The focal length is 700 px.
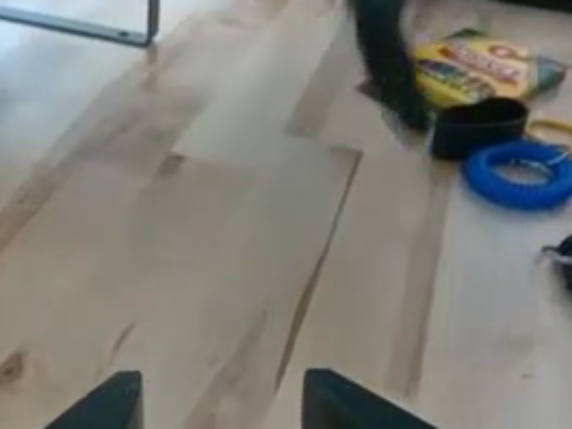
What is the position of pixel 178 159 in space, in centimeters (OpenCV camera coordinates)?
(-5.2, -2.6, 33.8)

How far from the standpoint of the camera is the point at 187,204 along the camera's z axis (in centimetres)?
30.8

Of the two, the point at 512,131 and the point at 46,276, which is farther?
the point at 512,131

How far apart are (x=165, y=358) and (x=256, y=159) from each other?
0.463 feet

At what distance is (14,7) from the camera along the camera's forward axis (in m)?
0.473

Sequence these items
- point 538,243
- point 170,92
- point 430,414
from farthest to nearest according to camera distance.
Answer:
point 170,92, point 538,243, point 430,414

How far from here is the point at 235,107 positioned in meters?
0.391

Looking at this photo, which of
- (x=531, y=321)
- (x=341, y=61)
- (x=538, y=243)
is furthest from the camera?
(x=341, y=61)

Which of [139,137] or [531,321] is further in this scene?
[139,137]

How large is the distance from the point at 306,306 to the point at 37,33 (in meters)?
0.285

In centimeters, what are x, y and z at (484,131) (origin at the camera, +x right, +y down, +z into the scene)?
(9.3, -3.9, 36.7)

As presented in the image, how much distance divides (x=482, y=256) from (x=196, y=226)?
0.391 feet

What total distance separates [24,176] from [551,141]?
0.276 meters

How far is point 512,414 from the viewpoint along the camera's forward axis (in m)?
0.236

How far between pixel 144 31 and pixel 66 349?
0.288 m

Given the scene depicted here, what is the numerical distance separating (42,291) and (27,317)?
15mm

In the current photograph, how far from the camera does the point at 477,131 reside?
0.366 m

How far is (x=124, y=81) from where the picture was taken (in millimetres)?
400

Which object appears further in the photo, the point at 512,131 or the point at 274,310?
the point at 512,131

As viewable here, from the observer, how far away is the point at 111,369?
22.3 cm

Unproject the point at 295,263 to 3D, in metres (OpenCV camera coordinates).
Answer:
(0.003, 0.020, 0.285)

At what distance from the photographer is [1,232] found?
272 millimetres

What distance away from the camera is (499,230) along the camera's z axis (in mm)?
326
